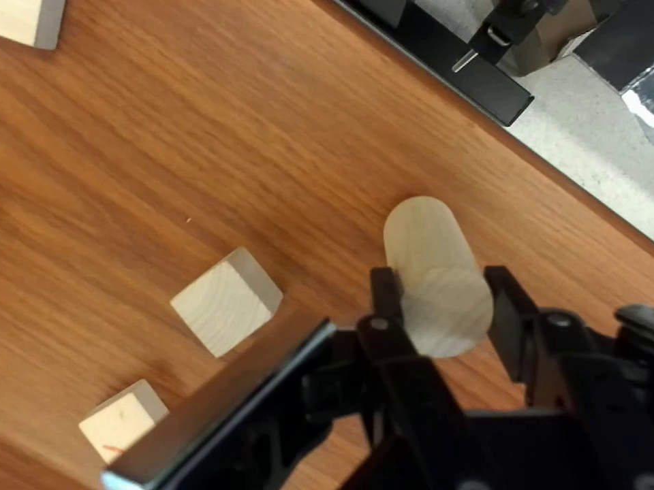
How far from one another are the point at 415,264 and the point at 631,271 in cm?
14.3

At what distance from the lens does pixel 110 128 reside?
232mm

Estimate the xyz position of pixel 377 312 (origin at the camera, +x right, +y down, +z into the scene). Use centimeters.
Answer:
(1.4, 1.8, 13.2)

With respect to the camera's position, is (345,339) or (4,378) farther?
(4,378)

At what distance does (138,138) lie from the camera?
23.2 centimetres

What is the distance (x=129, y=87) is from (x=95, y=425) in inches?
6.29

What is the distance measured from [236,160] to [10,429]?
178mm

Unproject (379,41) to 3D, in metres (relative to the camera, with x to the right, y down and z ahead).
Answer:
(0.024, -0.090, 0.220)

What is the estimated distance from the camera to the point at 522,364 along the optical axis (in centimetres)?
13.3

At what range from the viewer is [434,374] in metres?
0.098

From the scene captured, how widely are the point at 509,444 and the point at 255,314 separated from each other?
140 millimetres

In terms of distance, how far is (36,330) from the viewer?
0.251 m

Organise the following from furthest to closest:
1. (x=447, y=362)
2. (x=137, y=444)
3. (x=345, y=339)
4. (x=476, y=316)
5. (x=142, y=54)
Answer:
(x=447, y=362) > (x=142, y=54) > (x=476, y=316) > (x=345, y=339) > (x=137, y=444)

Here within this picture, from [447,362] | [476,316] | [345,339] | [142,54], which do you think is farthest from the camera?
[447,362]

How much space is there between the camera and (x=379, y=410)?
0.106 metres

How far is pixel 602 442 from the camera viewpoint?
0.077 metres

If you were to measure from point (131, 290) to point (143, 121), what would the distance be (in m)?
0.079

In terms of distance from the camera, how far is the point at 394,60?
0.220 meters

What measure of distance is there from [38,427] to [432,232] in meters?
0.222

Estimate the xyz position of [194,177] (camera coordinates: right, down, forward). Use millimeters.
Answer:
(-60, -31, 234)

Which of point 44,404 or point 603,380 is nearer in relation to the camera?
point 603,380

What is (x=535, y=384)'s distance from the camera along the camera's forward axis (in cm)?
12.5
